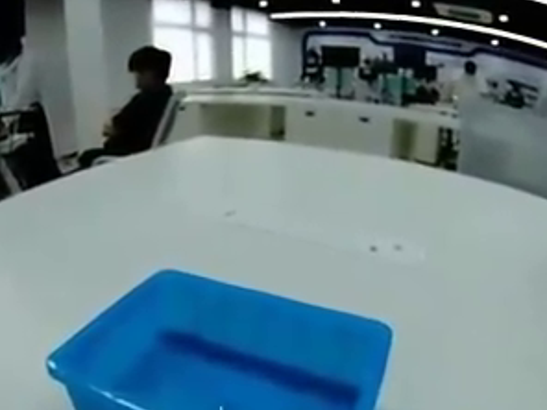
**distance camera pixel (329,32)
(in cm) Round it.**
The depth is 545cm.

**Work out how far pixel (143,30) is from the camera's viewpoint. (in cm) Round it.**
Around 372cm.

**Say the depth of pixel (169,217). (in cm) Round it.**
It's 53cm away.

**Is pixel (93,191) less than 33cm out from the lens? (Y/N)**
N.

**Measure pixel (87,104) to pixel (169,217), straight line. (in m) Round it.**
I get 3.68m.

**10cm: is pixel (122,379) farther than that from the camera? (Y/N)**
Y.

